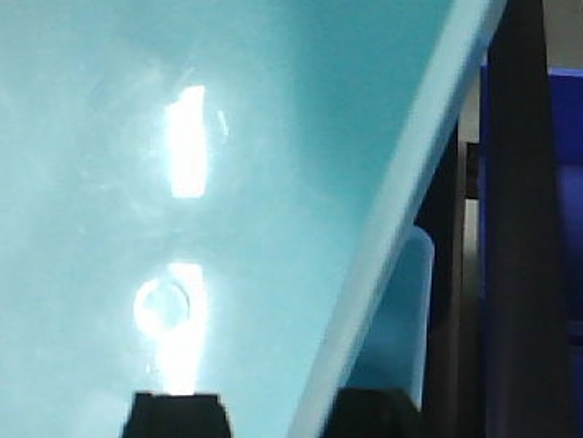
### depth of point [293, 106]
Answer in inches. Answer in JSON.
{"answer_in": 7.5}

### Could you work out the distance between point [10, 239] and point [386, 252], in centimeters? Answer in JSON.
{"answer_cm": 13.0}

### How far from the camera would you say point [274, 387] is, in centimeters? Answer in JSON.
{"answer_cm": 18.7}

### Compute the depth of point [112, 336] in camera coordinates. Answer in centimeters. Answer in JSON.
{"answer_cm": 20.0}

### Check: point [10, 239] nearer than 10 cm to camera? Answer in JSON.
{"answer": false}

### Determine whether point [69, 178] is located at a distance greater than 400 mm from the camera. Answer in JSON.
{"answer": false}

